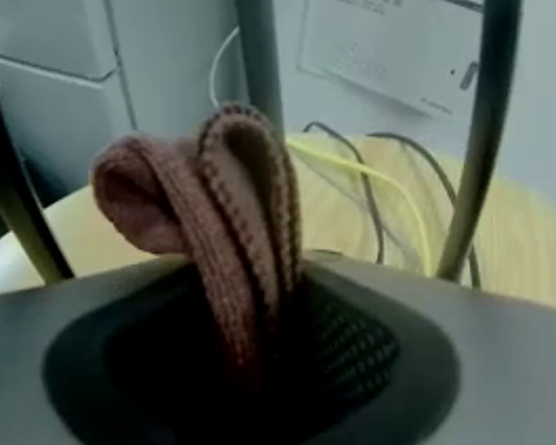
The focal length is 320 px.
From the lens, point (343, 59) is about 48.4cm away.
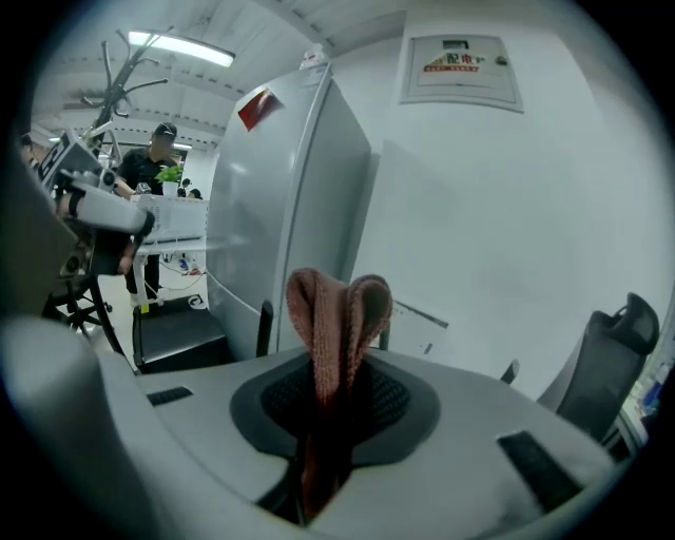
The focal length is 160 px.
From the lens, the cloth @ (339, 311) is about 8.2cm away.
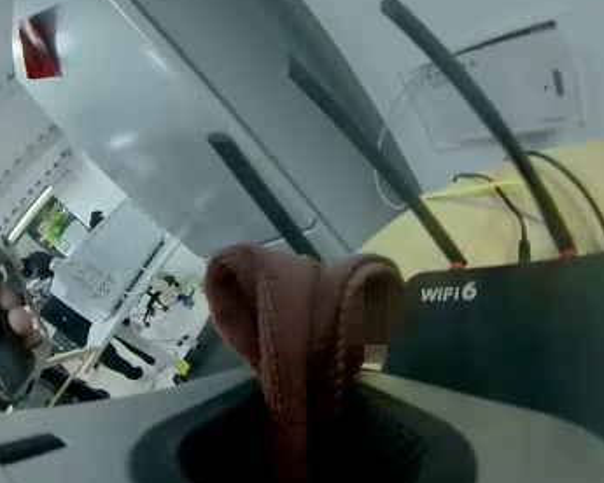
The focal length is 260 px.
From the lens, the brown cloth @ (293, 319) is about 8.0cm away.
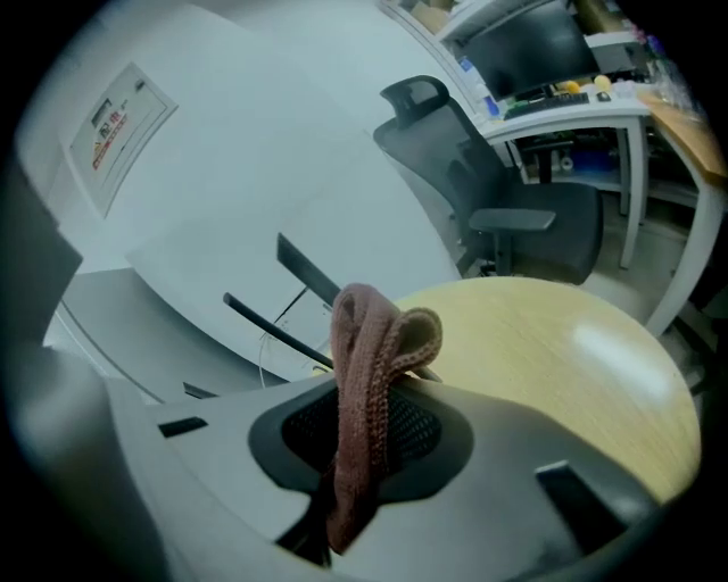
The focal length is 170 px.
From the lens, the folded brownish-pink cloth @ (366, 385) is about 7.0cm away.
